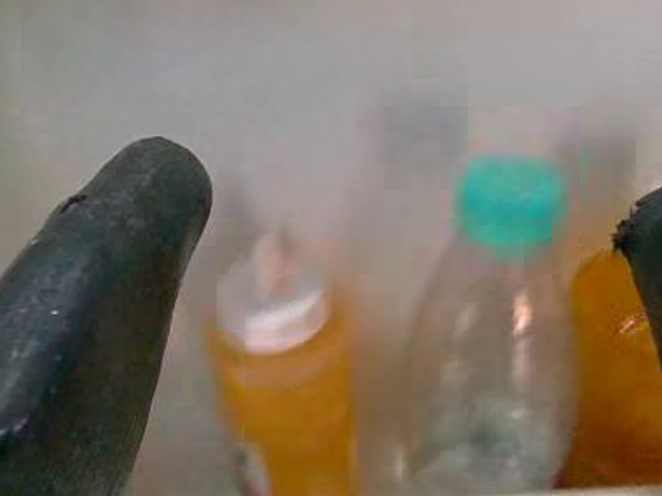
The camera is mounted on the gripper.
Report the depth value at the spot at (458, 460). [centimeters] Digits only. 22.7
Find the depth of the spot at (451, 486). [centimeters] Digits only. 22.9
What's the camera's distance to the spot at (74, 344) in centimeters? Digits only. 6.3
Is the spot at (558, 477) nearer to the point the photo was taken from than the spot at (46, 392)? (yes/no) no
